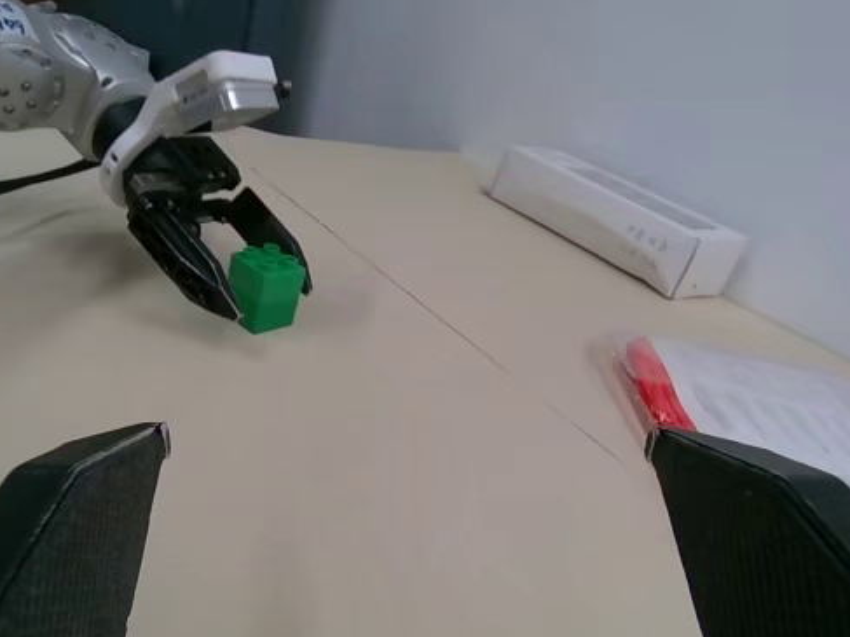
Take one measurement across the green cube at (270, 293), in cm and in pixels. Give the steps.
Actual span ≈ 4.4 cm
Edge pixels: (260, 251), (279, 327)
Span in pixels = √((279 - 260)² + (327 - 251)²) = 78 px
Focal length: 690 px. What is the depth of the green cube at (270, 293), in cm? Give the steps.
Distance = focal length · actual span / span in pixels = 690 · 4.4 / 78 = 38.9 cm
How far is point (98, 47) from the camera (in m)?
0.365
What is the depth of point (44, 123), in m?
0.366
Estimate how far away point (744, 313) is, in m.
0.672
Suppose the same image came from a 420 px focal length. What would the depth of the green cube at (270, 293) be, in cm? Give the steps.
Distance = focal length · actual span / span in pixels = 420 · 4.4 / 78 = 23.7 cm
